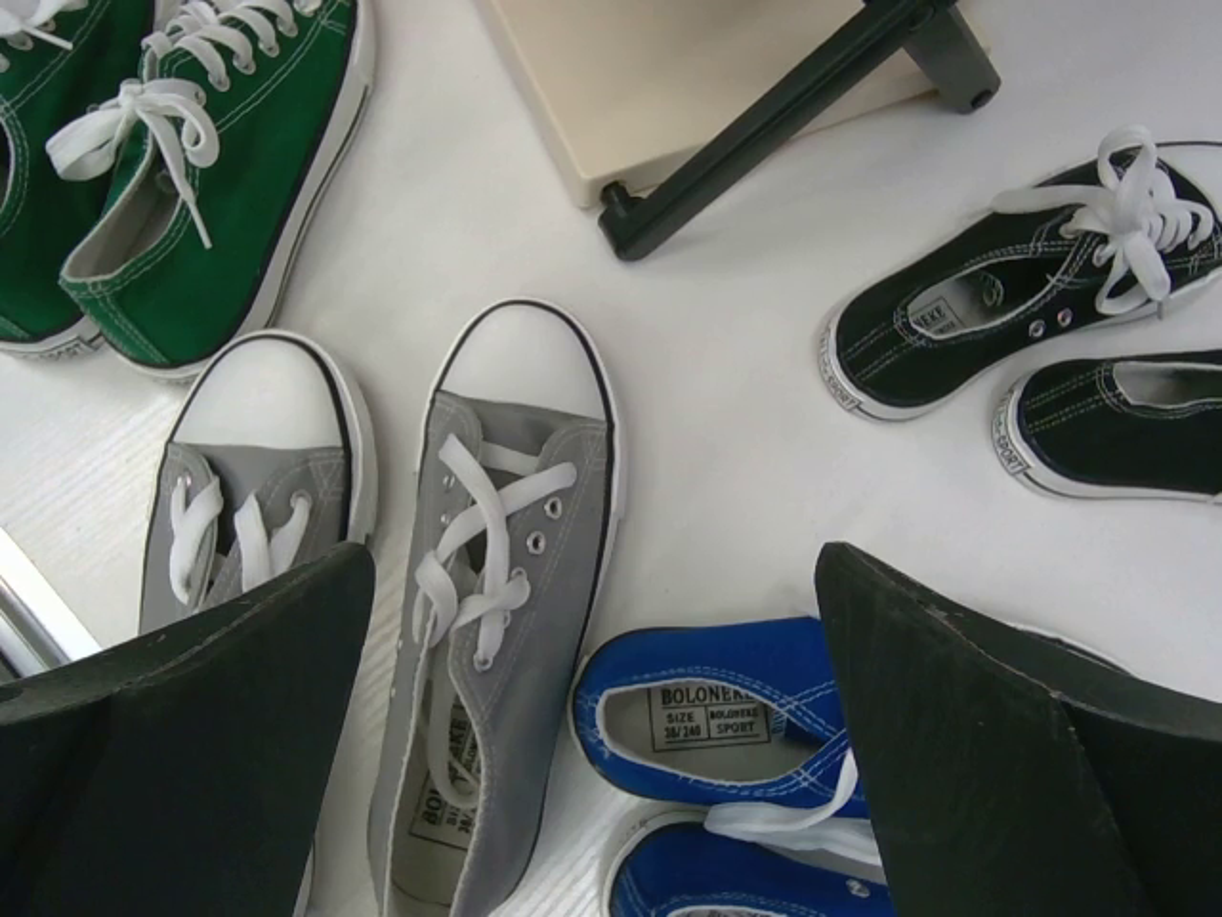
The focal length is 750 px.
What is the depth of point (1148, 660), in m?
0.345
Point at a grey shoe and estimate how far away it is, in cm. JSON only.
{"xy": [520, 497], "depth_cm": 27.8}
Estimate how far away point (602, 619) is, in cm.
33.0
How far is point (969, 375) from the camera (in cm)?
34.3
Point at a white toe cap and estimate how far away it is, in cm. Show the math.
Position in the image: (524, 354)
Opposite edges: (461, 344), (595, 366)
Size in pixels = sqrt((595 - 461)**2 + (366 - 344)**2) = 136 px
Real size ~ 5.7 cm
Depth = focal length * real size / size in pixels = 750 * 5.7 / 136 = 31.4 cm
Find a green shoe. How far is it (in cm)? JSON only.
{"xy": [270, 106], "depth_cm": 33.2}
